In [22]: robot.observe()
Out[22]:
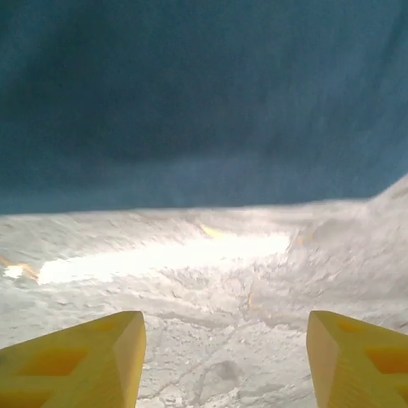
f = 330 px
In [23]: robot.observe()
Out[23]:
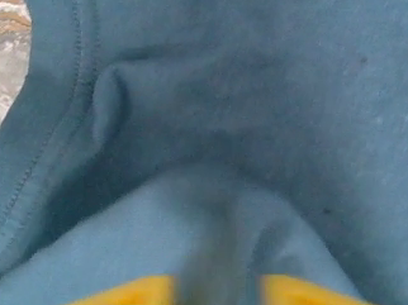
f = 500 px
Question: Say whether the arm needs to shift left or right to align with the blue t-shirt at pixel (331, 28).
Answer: Going by the photo, right.

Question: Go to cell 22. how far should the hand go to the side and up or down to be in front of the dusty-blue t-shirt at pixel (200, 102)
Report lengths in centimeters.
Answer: Needs 1.3 cm left and 4.7 cm up to point at the dusty-blue t-shirt at pixel (200, 102).

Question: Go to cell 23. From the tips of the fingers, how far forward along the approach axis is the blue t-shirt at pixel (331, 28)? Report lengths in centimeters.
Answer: 10.5 cm ahead.

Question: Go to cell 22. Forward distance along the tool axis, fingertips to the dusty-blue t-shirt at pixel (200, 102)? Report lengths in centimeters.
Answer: 9.9 cm ahead.

